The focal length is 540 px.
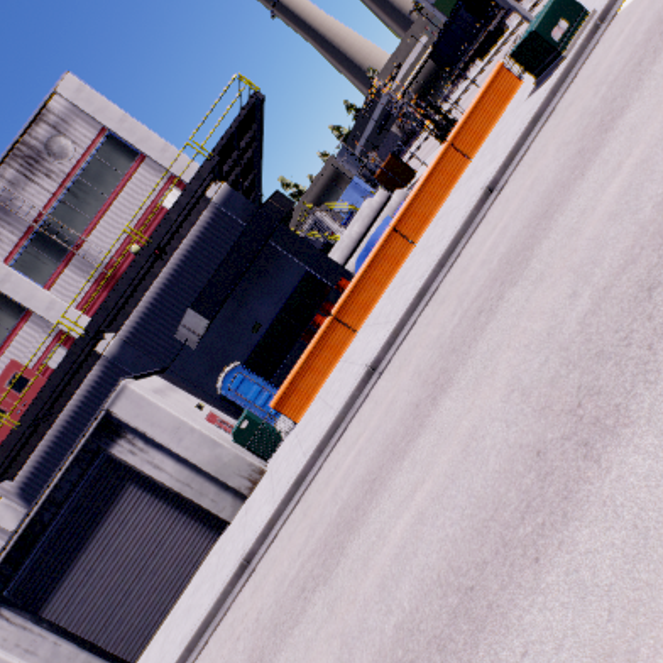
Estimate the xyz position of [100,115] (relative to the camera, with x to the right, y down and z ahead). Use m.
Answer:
(-9.53, -8.90, 23.45)

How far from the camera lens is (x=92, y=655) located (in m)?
15.5

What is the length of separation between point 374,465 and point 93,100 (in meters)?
21.7

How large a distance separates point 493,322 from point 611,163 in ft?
8.76

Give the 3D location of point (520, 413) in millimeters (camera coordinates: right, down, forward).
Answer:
(1935, 847, 5402)

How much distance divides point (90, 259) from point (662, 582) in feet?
79.3

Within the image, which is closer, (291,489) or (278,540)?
(278,540)

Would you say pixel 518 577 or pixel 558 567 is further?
pixel 518 577

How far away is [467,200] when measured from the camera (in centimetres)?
1366

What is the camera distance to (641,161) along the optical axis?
6.48m

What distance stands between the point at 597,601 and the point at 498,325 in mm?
4630

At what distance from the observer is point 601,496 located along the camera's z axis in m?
3.69

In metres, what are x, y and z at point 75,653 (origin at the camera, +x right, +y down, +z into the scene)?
(-7.25, 9.20, 15.42)

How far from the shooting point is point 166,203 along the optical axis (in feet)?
78.3

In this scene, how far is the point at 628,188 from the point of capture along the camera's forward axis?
6.36 metres

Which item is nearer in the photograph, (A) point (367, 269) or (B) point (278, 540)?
(B) point (278, 540)

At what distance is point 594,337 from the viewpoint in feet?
16.5

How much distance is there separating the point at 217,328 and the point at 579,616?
862 inches

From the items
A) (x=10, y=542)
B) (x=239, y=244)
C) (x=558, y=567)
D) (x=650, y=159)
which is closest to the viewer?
(x=558, y=567)

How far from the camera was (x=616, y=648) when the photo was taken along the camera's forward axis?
2.87 meters

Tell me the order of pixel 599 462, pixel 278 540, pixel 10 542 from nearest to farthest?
pixel 599 462, pixel 278 540, pixel 10 542

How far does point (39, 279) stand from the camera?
2327 centimetres

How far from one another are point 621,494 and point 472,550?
159cm
